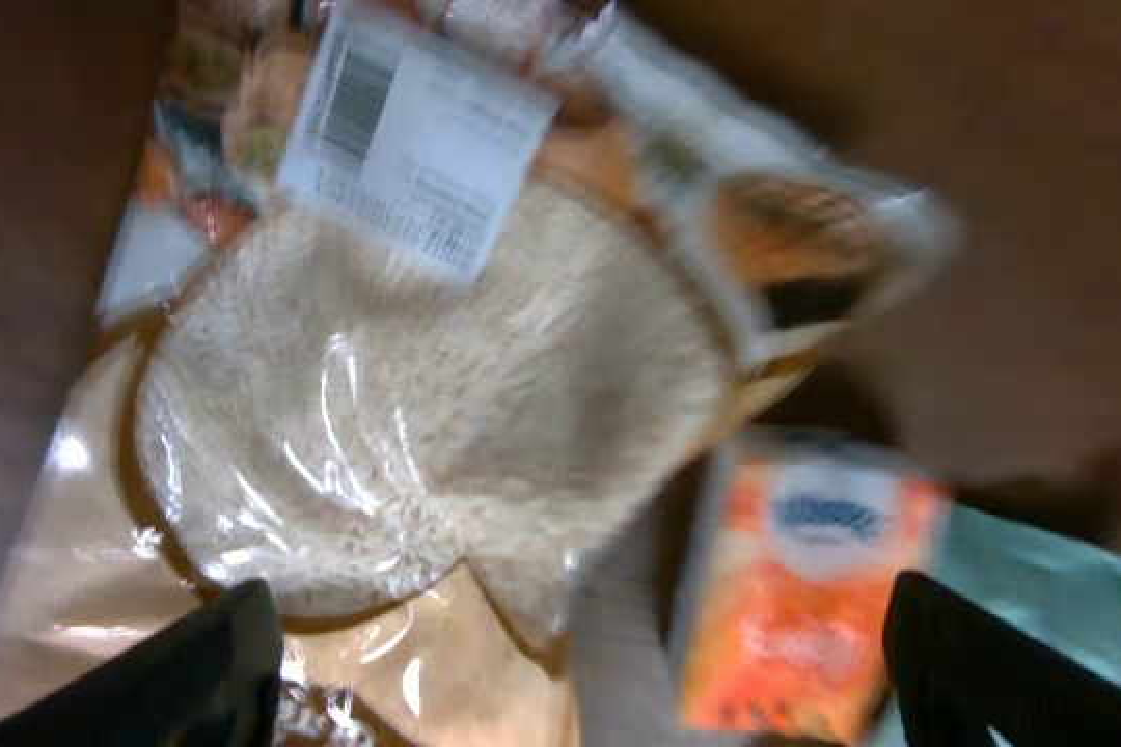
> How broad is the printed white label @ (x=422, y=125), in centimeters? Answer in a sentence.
To grasp the printed white label @ (x=422, y=125), the gripper must open about 4.7 cm.
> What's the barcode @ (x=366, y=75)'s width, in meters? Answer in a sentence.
The real-world width of the barcode @ (x=366, y=75) is close to 0.010 m.
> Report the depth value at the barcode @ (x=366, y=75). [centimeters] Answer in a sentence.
The z-distance from the camera to the barcode @ (x=366, y=75) is 13.4 cm.
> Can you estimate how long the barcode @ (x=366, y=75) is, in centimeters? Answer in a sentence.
Along its longest axis, the barcode @ (x=366, y=75) measures 2.2 cm.
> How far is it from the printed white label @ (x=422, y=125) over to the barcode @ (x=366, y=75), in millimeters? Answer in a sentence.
A string stretched from the printed white label @ (x=422, y=125) to the barcode @ (x=366, y=75) would measure 15 mm.
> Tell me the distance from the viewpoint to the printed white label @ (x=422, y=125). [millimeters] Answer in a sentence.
The printed white label @ (x=422, y=125) sits 136 mm from the camera.
